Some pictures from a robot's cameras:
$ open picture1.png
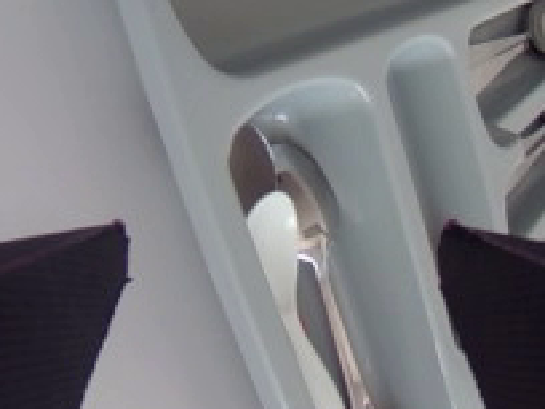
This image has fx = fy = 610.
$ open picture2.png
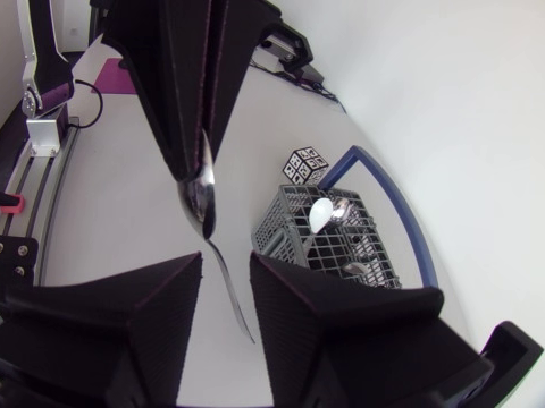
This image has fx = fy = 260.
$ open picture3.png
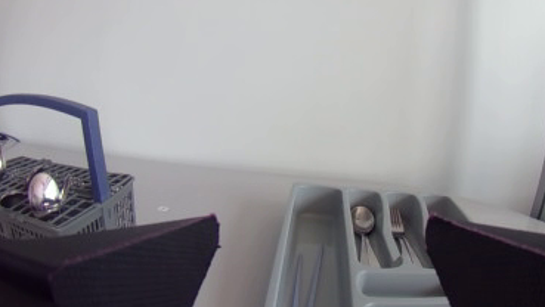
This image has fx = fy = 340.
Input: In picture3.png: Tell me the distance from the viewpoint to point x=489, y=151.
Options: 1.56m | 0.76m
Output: 0.76m
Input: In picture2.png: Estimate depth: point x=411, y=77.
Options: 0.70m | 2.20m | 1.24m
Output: 0.70m
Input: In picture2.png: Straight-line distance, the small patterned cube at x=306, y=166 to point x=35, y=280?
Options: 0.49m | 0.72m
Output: 0.49m
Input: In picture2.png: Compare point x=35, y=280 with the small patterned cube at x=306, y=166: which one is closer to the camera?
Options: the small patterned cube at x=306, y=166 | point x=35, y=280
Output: point x=35, y=280
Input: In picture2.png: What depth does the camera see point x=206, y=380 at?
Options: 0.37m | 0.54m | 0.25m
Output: 0.25m
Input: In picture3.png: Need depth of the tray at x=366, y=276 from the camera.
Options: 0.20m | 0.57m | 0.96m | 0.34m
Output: 0.34m
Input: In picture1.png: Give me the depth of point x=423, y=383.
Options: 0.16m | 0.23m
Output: 0.23m
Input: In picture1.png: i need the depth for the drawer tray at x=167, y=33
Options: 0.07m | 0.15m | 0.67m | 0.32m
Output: 0.15m
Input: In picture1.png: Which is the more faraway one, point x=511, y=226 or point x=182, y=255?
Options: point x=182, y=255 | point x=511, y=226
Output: point x=511, y=226
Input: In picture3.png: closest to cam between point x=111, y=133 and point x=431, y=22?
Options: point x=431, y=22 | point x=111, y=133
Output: point x=431, y=22
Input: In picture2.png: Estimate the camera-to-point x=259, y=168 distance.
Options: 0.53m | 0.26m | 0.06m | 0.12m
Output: 0.53m
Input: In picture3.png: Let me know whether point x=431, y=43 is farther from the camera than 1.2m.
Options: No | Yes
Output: No
